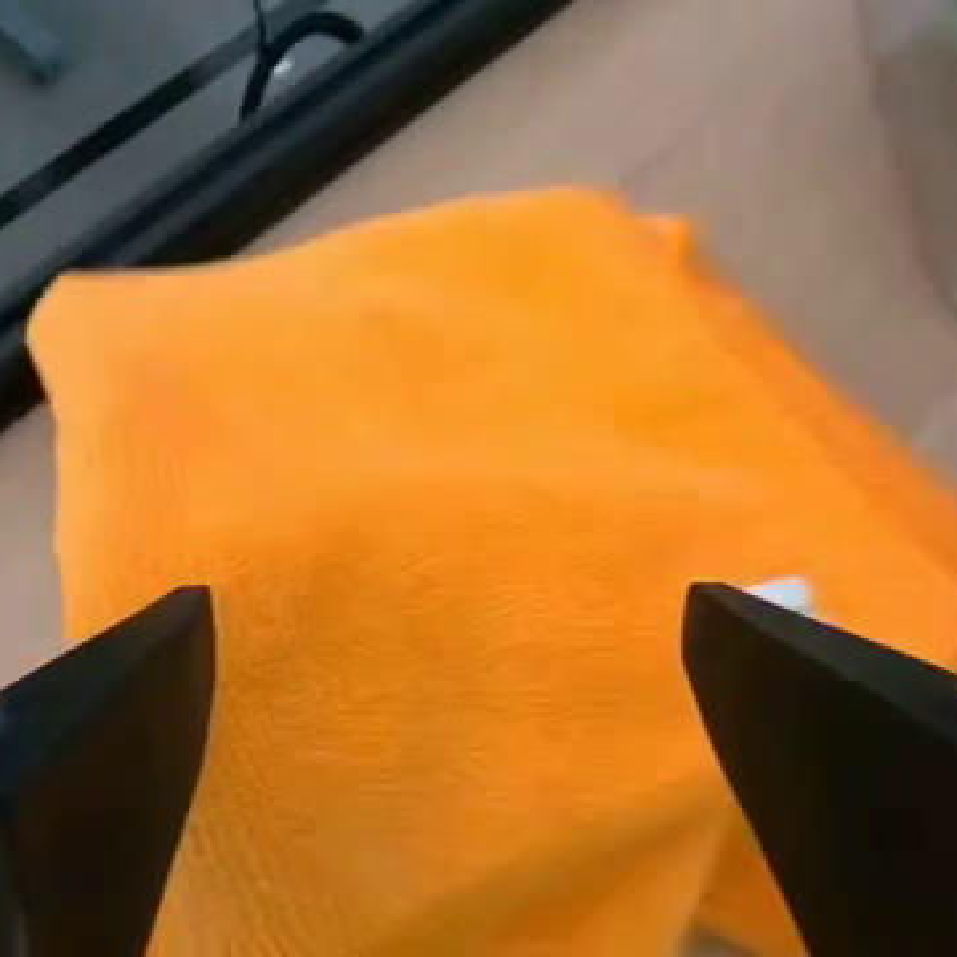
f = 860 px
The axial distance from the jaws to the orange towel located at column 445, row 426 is 2.7 inches.
